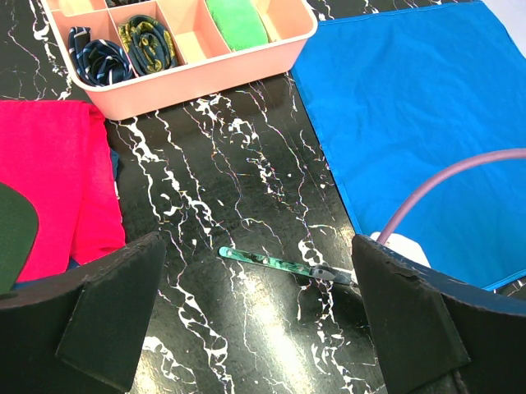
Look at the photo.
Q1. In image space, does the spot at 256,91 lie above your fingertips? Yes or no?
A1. Yes.

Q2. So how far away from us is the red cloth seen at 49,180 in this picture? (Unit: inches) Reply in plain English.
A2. Roughly 13.7 in.

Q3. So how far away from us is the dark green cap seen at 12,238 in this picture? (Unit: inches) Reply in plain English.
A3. Roughly 12.4 in.

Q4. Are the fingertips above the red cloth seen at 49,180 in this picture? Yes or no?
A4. No.

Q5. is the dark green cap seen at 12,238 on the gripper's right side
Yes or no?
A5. No

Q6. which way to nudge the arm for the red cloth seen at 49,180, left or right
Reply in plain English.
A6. Left for the red cloth seen at 49,180.

